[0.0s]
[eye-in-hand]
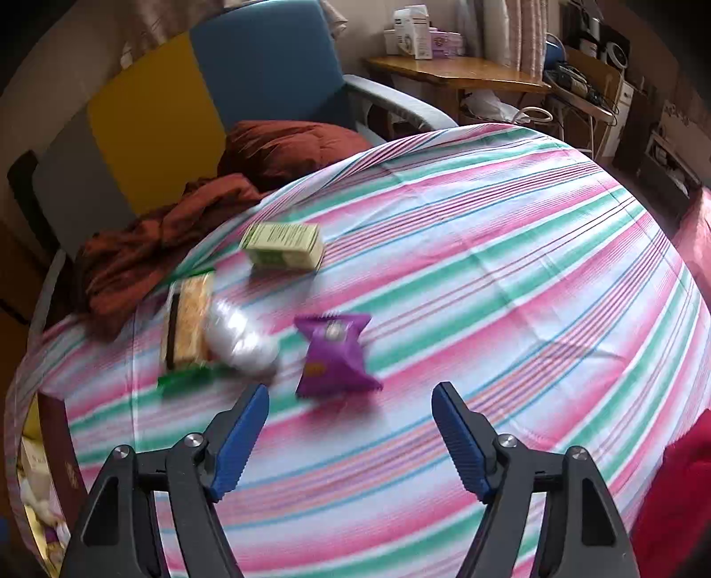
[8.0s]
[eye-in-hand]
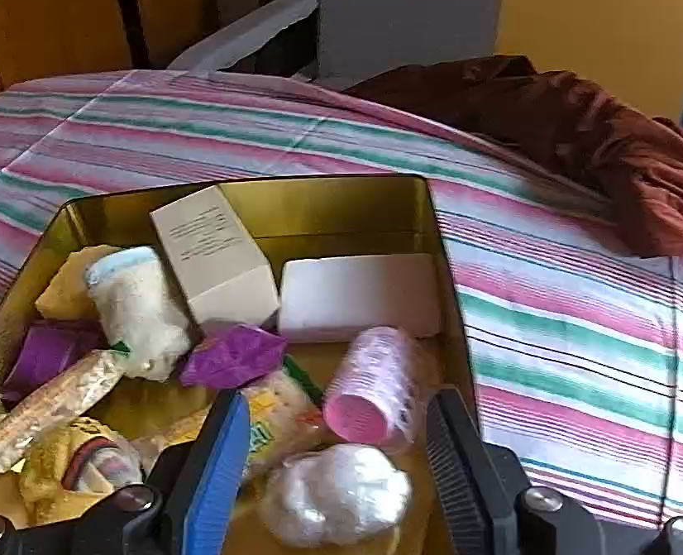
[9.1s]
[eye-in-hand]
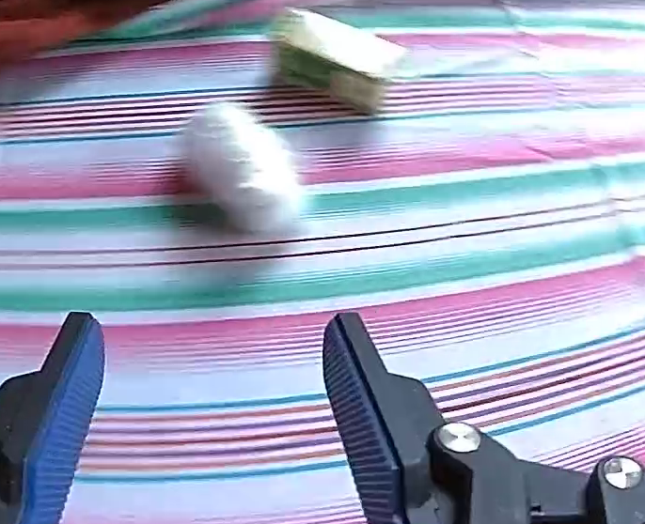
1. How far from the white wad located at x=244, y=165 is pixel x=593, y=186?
approx. 8.0 inches
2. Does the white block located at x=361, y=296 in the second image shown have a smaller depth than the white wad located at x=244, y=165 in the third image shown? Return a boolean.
false
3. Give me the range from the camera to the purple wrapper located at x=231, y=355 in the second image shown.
approx. 9.9 inches
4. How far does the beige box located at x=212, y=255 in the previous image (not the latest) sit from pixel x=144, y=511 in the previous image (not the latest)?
approx. 8.9 inches
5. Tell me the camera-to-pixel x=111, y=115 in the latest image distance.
approx. 11.7 inches
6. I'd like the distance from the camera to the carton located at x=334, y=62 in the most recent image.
approx. 11.7 inches
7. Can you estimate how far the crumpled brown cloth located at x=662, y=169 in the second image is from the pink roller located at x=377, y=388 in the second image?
approx. 11.6 inches
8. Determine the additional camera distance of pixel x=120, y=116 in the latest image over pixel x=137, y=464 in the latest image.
approx. 3.3 inches
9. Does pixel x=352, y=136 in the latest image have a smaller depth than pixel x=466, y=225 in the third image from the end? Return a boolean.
false
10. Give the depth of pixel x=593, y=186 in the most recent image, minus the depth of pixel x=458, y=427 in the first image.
9.0 inches
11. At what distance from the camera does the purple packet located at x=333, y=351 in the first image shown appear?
approx. 6.5 inches
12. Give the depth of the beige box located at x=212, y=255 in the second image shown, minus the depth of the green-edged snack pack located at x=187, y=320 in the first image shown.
3.0 inches
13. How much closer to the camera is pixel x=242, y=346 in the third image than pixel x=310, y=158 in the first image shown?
6.1 inches
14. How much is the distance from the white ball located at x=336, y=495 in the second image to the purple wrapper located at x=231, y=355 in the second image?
approx. 3.6 inches
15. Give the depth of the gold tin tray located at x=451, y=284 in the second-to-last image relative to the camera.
approx. 10.6 inches
